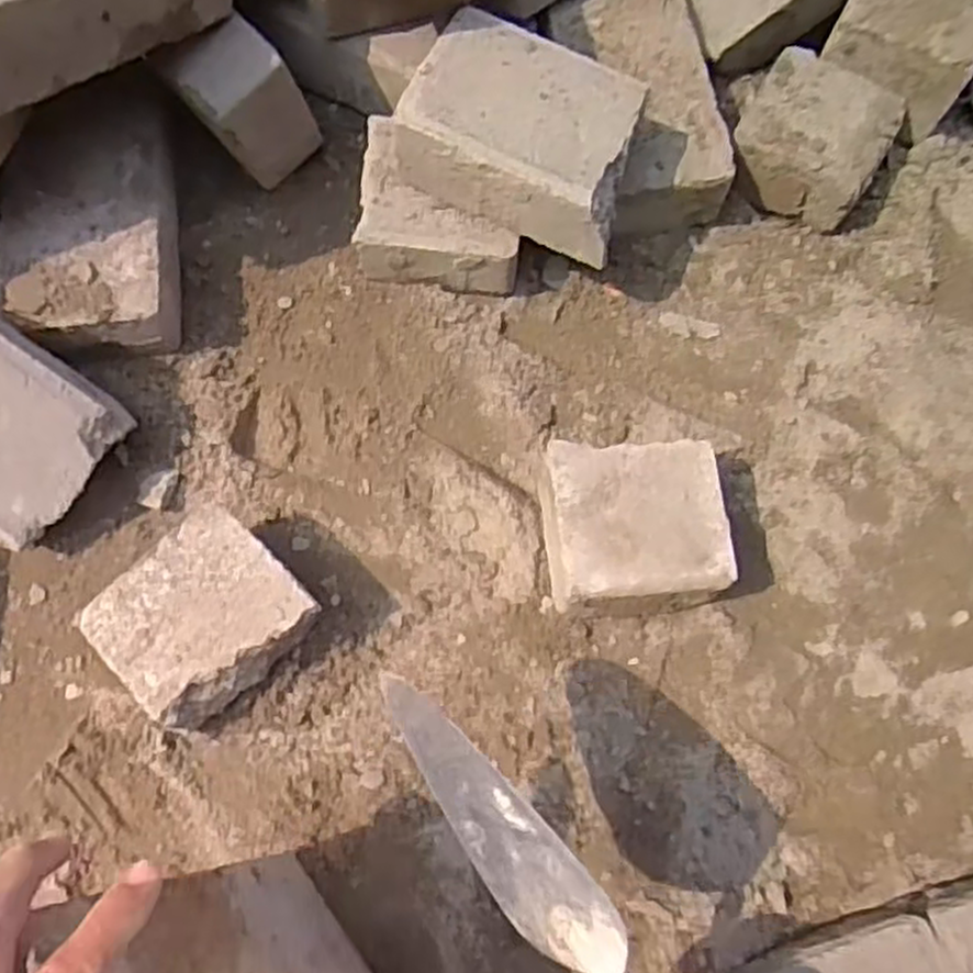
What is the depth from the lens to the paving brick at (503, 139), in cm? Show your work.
Edge pixels: (408, 83), (622, 177)
Physical size across the line of sight ≈ 15.8 cm
Size in pixels = √((622 - 408)² + (177 - 83)²) = 234 px
Focal length ≈ 880 px
Distance from the camera = focal length × physical size / size in pixels = 880 × 15.8 / 234 = 59.4 cm
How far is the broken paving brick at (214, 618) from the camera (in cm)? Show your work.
Edge pixels: (122, 684), (271, 552)
Physical size across the line of sight ≈ 12.1 cm
Size in pixels = √((271 - 122)² + (684 - 552)²) = 199 px
Distance from the camera = focal length × physical size / size in pixels = 880 × 12.1 / 199 = 53.5 cm
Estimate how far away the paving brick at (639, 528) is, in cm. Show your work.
Edge pixels: (542, 527), (730, 527)
Physical size across the line of sight ≈ 12.2 cm
Size in pixels = 730 - 542 = 188 px
Distance from the camera = focal length × physical size / size in pixels = 880 × 12.2 / 188 = 57.1 cm
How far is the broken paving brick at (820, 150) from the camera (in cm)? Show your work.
Edge pixels: (847, 69), (770, 212)
Physical size across the line of sight ≈ 12.6 cm
Size in pixels = √((847 - 770)² + (212 - 69)²) = 162 px
Distance from the camera = focal length × physical size / size in pixels = 880 × 12.6 / 162 = 68.4 cm
